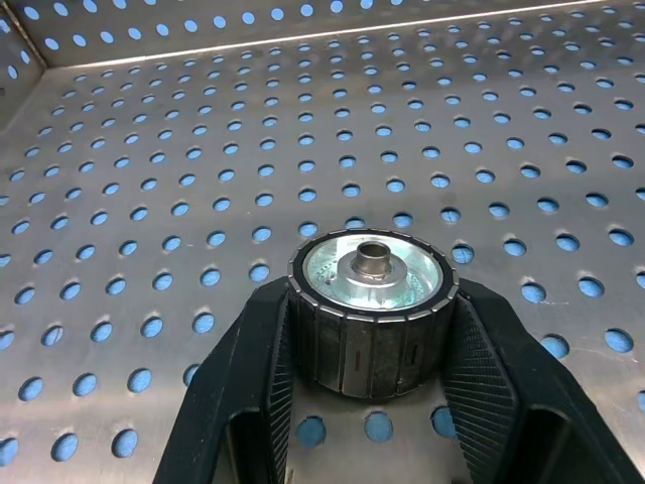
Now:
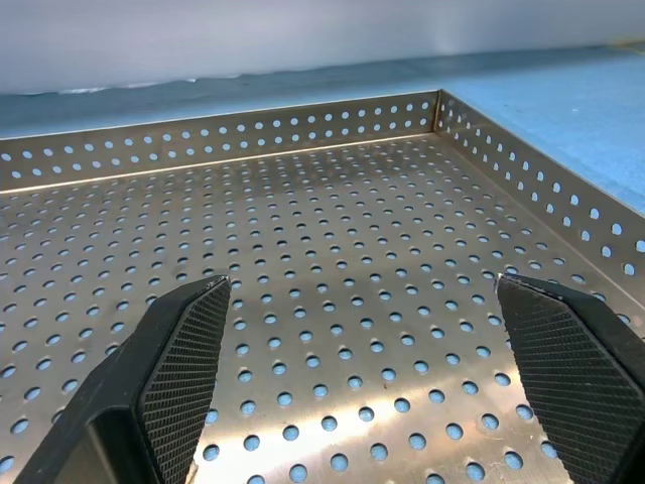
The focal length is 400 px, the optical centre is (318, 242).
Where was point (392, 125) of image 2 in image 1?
out of view
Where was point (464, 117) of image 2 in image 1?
out of view
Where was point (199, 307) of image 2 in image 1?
on the gripper
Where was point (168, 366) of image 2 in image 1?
on the gripper
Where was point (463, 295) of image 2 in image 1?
out of view
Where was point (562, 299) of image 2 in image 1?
on the gripper
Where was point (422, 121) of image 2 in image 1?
out of view
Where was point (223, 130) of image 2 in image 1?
out of view
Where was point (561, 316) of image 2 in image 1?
on the gripper
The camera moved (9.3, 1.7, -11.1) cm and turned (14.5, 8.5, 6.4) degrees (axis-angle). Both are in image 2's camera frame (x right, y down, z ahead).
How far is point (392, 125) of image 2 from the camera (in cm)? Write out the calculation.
Same point in image 1: out of view, so can't triangulate
Depth ≈ 38.4 cm
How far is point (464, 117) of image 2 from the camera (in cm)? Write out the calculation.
Same point in image 1: out of view, so can't triangulate
Depth ≈ 35.0 cm
